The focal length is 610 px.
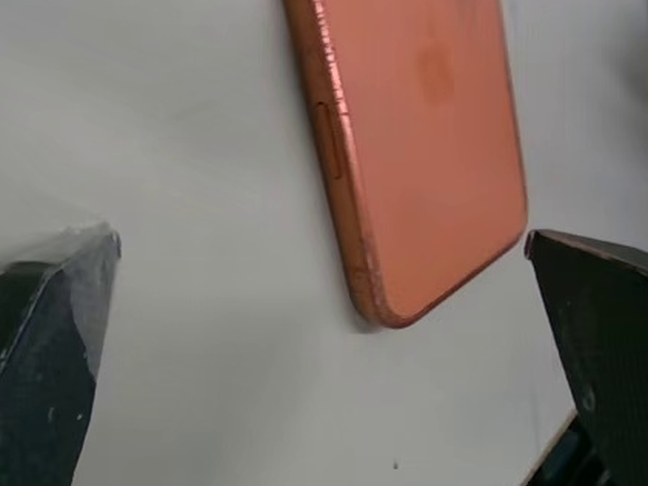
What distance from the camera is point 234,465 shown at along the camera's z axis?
0.12 meters

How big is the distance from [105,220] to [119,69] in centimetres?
2.6

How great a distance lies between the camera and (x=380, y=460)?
0.501 ft

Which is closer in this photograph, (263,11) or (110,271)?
(110,271)

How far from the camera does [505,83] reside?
0.562 ft

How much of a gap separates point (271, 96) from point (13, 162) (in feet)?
0.18

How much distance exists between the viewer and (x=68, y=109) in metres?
0.09

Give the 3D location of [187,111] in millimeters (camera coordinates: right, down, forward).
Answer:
(-25, -24, 108)

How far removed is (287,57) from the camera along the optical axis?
0.13 m

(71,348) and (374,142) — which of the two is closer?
(71,348)

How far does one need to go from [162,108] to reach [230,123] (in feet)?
0.06

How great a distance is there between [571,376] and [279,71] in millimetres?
79

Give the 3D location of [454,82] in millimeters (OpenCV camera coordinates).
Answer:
(33, -41, 156)

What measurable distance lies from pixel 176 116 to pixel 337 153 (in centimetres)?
3.8

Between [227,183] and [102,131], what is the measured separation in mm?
28

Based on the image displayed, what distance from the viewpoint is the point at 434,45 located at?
0.481 ft

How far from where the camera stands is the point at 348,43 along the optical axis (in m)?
0.13

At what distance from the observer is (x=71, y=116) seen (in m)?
0.09

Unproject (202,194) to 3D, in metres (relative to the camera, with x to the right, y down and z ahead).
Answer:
(-0.023, -0.009, 0.113)

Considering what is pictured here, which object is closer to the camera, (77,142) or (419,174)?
(77,142)

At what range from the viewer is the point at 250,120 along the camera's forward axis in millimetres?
121
